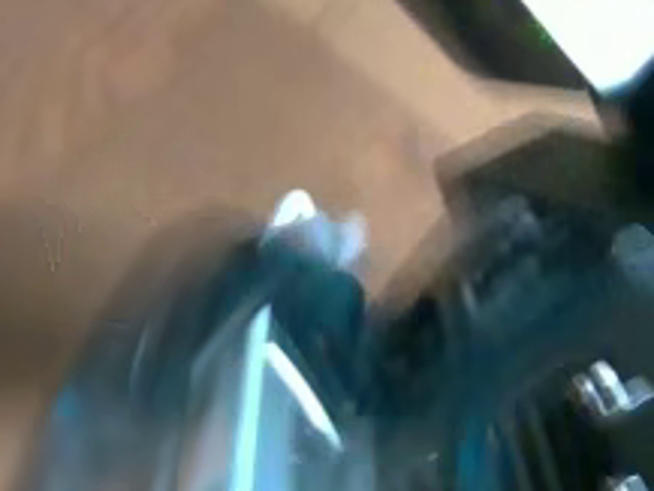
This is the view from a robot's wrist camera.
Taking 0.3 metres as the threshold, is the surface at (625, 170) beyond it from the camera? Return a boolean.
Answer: false
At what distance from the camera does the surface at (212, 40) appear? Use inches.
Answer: 31.6 inches
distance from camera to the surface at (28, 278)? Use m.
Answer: 0.510 metres
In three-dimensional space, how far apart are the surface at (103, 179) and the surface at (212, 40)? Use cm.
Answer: 24.1 centimetres
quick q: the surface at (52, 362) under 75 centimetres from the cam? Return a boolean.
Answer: true
